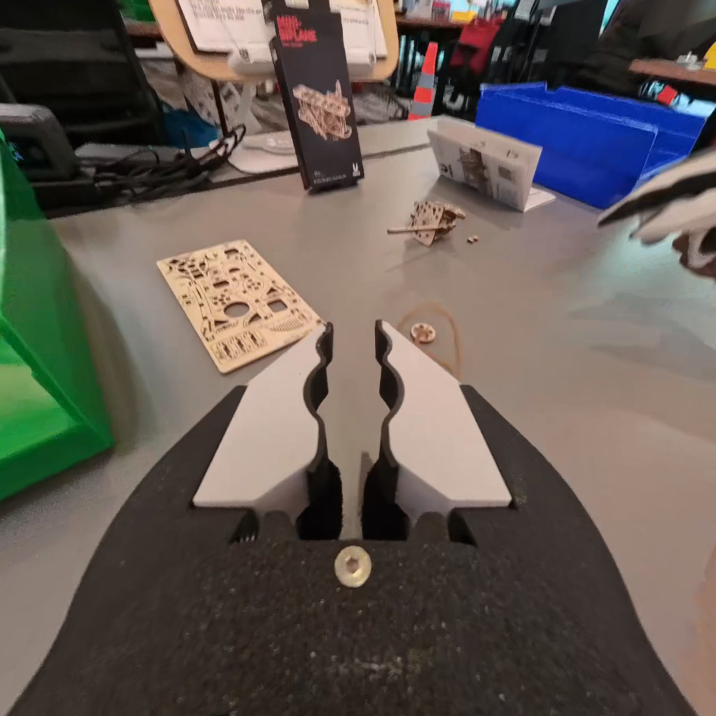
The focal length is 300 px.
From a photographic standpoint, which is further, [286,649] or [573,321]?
[573,321]

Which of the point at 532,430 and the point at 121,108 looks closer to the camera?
the point at 532,430

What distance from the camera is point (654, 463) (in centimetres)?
19.5

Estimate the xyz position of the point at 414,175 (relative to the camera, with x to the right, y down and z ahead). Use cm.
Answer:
(9.6, -30.9, 50.8)

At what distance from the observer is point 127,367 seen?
21.6cm

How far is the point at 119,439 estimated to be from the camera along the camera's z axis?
0.598 feet

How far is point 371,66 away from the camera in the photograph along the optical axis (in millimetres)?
442

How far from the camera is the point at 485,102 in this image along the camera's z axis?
1.692 ft

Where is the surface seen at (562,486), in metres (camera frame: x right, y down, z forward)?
(0.045, 0.028, 0.066)

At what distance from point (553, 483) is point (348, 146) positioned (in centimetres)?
48.9

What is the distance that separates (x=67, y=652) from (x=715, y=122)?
208.7cm

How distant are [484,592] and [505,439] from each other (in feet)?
0.128

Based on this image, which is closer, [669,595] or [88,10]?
[669,595]

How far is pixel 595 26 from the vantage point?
1646 mm

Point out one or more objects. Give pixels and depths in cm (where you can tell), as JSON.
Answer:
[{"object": "disc", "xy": [423, 333], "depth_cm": 25.6}, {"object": "green bin", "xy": [42, 348]}]

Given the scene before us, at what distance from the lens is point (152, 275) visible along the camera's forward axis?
28.6 centimetres

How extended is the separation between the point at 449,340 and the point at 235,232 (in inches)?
10.72

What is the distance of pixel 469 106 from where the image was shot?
274.7 cm
